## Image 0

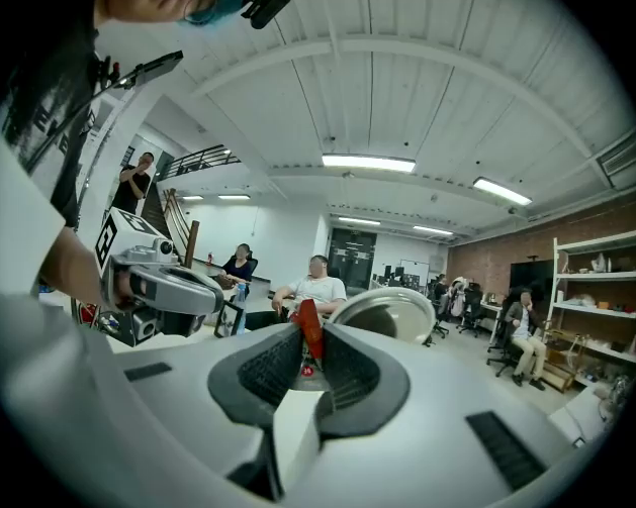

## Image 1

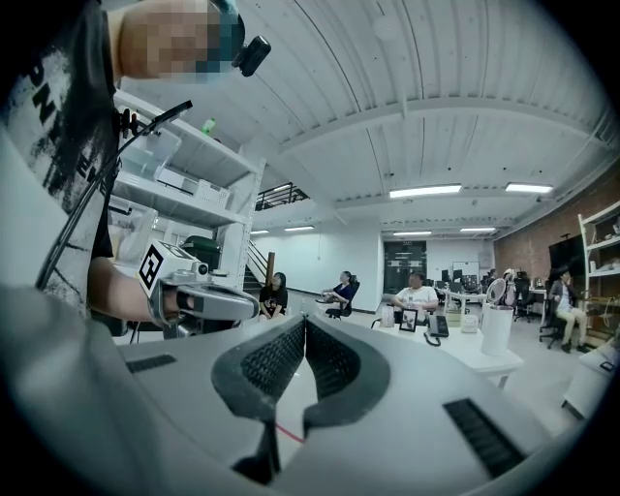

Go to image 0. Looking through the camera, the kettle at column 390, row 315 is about 0.15m away.
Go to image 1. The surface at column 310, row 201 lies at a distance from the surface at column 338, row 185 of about 1.28m.
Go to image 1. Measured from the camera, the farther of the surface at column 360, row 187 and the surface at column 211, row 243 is the surface at column 360, row 187.
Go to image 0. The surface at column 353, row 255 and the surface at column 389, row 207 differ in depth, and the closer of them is the surface at column 389, row 207.
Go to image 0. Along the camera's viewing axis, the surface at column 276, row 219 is 4.20m out.
